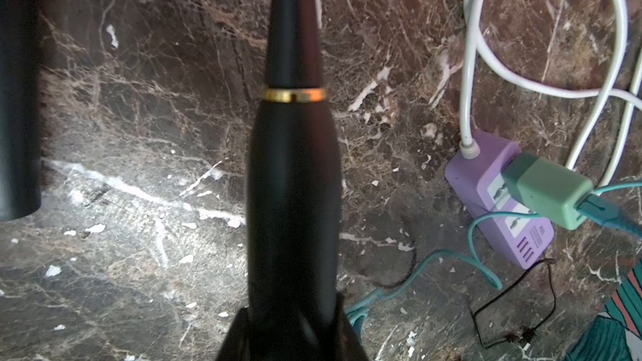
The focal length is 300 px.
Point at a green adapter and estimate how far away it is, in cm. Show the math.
Location: (544, 186)
Endpoints: (536, 212), (558, 164)
Apparent size = √((558 - 536)² + (212 - 164)²) = 53 px
Actual size ≈ 3.7 cm
Depth = focal length · actual size / apparent size = 300 · 3.7 / 53 = 20.9 cm
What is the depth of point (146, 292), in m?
0.185
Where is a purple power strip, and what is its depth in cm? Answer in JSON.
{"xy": [518, 237], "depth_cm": 28.1}
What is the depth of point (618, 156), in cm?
36.3
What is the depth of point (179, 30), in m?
0.148
